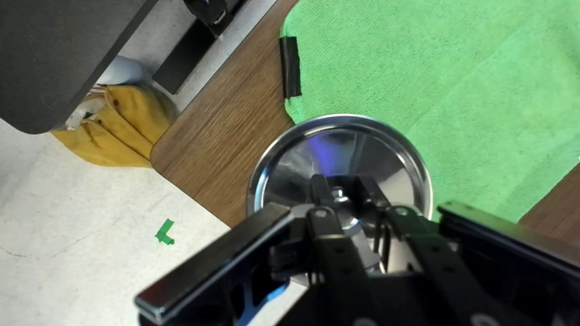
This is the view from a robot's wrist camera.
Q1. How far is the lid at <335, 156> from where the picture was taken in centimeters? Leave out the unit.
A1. 19.3

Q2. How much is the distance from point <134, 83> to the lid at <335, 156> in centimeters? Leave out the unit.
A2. 83.9

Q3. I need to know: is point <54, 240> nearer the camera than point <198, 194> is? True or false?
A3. false

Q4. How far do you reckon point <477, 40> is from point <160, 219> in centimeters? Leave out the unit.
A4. 90.2

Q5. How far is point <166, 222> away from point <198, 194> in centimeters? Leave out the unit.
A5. 74.8

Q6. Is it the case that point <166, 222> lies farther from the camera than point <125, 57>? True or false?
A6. true

